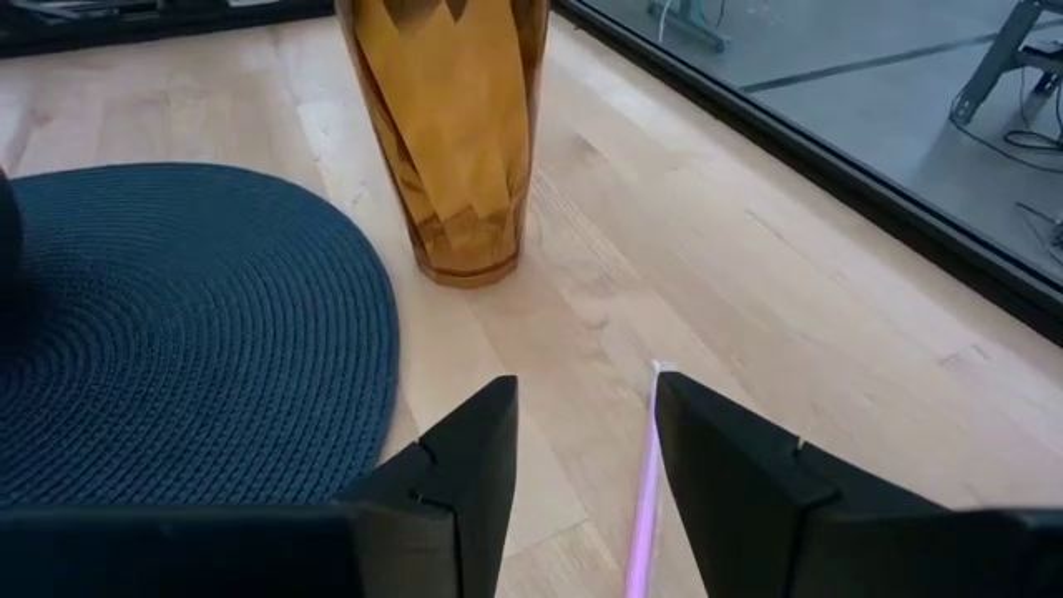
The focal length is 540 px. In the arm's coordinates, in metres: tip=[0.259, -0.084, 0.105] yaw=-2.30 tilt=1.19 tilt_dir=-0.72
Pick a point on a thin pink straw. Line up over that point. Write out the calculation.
Thin pink straw: pixel (640, 557)
Spot straight below the gripper: (569, 589)
Offset right in the image ≈ 0.025 m
Offset up in the image ≈ 0.011 m
Image right, in the arm's axes = (cos(yaw), sin(yaw)) = (cos(-2.30), sin(-2.30)) = (-0.666, -0.746)
Image up, in the arm's axes = (-sin(yaw), cos(yaw)) = (0.746, -0.666)
Move = offset right * image right + offset up * image up = 0.025 * (-0.666, -0.746) + 0.011 * (0.746, -0.666) = (-0.008, -0.026) m
Target = tip + move = (0.259, -0.084) + (-0.008, -0.026) = (0.251, -0.110) m
Distance to move = sqrt((-0.008)^2 + (-0.026)^2) = 0.027 m
Already lined up (within 0.02 m)? 0.027 >= 0.02, so no
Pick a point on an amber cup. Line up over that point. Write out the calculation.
Amber cup: pixel (444, 55)
Spot straight below the gripper: (569, 589)
Offset right in the image ≈ -0.042 m
Offset up in the image ≈ 0.136 m
Image right, in the arm's axes = (cos(yaw), sin(yaw)) = (cos(-2.30), sin(-2.30)) = (-0.666, -0.746)
Image up, in the arm's axes = (-sin(yaw), cos(yaw)) = (0.746, -0.666)
Move = offset right * image right + offset up * image up = -0.042 * (-0.666, -0.746) + 0.136 * (0.746, -0.666) = (0.129, -0.059) m
Target = tip + move = (0.259, -0.084) + (0.129, -0.059) = (0.388, -0.143) m
Distance to move = sqrt(0.129^2 + (-0.059)^2) = 0.142 m
Already lined up (within 0.02 m)? 0.142 >= 0.02, so no
